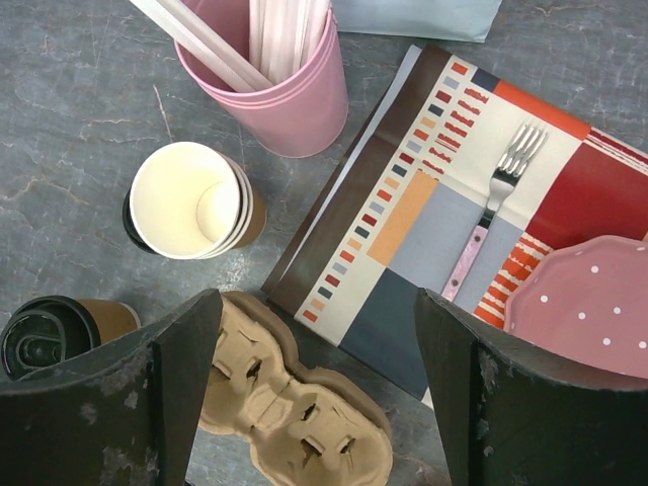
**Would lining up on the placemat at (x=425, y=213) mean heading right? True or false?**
true

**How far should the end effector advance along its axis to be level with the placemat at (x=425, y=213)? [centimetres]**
19.1 centimetres

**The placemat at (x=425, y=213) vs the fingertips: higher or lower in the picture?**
higher

